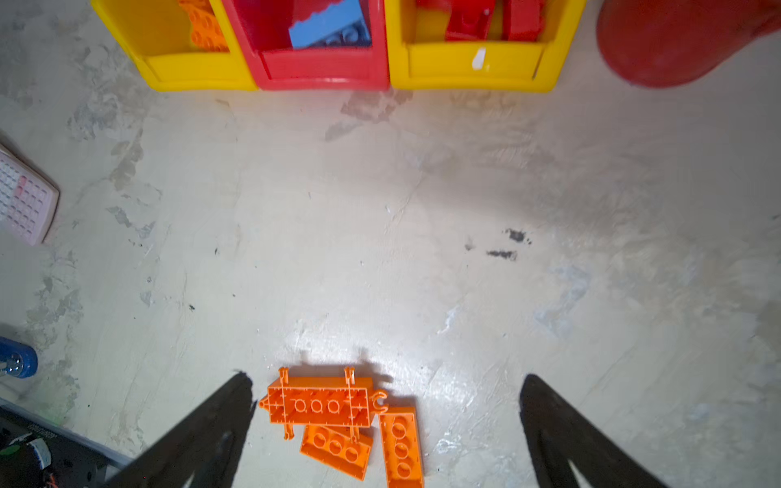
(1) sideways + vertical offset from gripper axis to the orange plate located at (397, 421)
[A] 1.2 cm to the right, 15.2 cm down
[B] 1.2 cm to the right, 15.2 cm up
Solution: [A] 1.2 cm to the right, 15.2 cm down
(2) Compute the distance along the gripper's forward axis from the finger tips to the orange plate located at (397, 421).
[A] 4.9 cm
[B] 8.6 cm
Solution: [B] 8.6 cm
